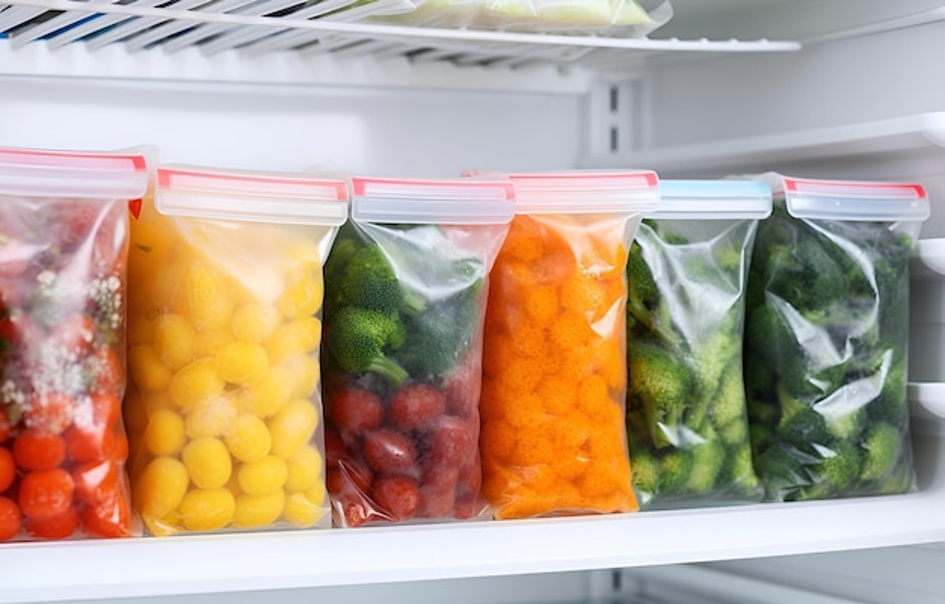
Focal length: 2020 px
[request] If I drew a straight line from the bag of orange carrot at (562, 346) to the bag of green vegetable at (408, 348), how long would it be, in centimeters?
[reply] Somewhere around 10.8 centimeters.
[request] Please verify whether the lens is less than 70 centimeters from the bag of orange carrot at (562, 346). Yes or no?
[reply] no
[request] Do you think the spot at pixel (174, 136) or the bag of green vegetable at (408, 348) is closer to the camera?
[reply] the bag of green vegetable at (408, 348)
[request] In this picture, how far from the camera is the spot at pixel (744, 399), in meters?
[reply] Estimated at 1.400 meters.
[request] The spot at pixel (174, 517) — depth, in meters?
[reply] Around 1.211 meters.
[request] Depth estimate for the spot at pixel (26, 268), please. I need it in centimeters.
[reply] It's roughly 116.3 centimeters from the lens.
